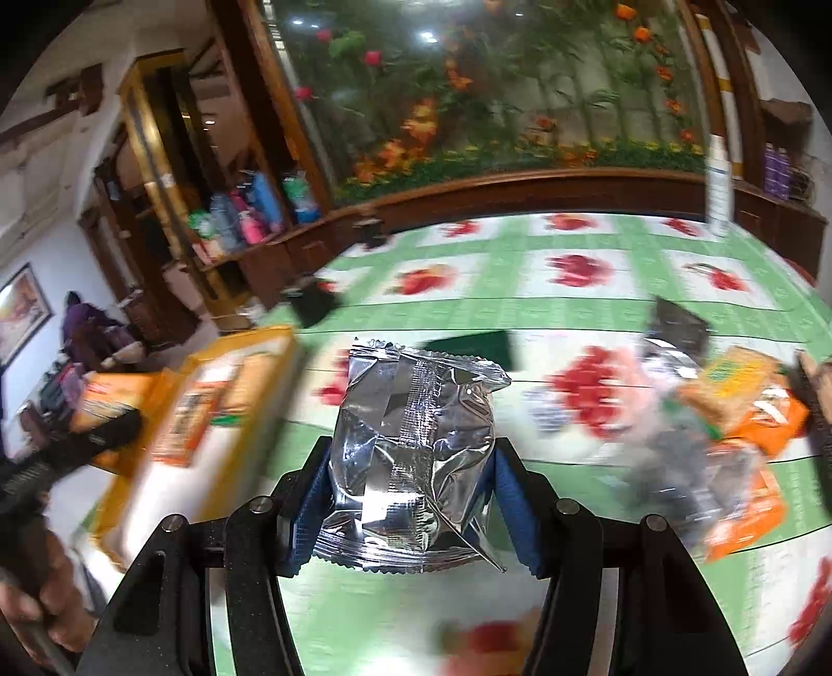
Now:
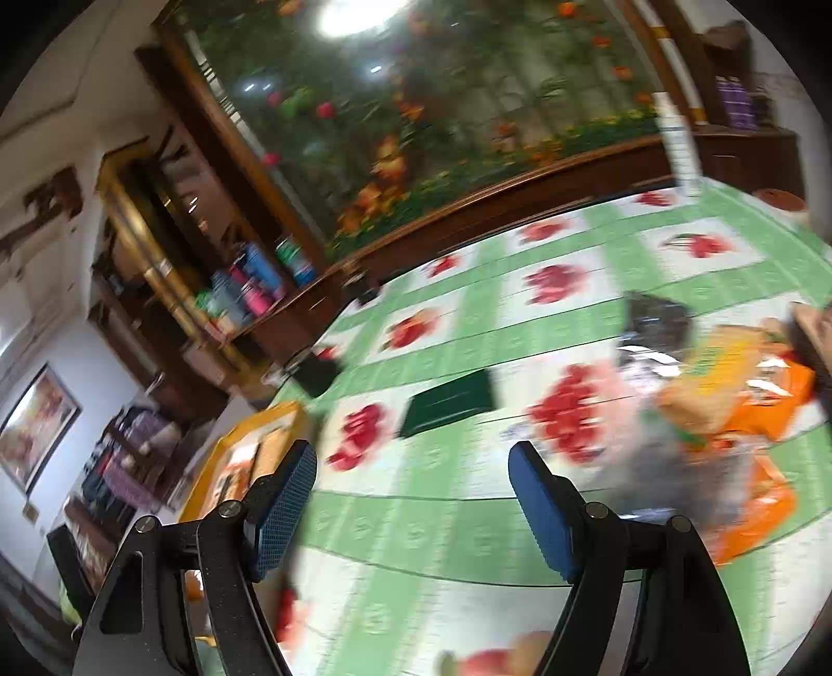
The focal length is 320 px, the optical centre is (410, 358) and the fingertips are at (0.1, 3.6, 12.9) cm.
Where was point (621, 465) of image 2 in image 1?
[641, 444]
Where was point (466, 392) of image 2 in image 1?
[483, 348]
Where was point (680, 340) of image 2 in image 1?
[698, 350]
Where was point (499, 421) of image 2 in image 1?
[519, 382]
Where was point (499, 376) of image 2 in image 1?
[518, 341]
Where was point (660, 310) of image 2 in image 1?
[682, 318]
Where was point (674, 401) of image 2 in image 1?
[697, 396]
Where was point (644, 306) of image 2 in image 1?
[668, 310]
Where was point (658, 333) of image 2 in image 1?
[679, 337]
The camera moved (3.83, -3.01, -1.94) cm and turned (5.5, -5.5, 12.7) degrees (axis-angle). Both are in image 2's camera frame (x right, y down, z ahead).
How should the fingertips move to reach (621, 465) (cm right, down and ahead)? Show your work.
Match in image 1: (641, 444)
Lens distortion: too large to triangulate
Estimated depth ≈ 15.9 cm
Right of the camera ≈ 13.0 cm
Down from the camera ≈ 6.6 cm
Offset = (right, down, depth) - fingertips = (13.0, 6.6, 15.9) - (0.1, 3.6, 12.9) = (12.9, 3.0, 3.0) cm
Between the fingers? no
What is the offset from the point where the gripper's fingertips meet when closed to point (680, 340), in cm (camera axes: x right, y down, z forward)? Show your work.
Match in image 1: (698, 350)
Lens distortion: too large to triangulate
Estimated depth ≈ 16.8 cm
Right of the camera ≈ 19.4 cm
Down from the camera ≈ -1.3 cm
Offset = (right, down, depth) - fingertips = (19.4, -1.3, 16.8) - (0.1, 3.6, 12.9) = (19.3, -4.9, 3.9) cm
Between the fingers? no
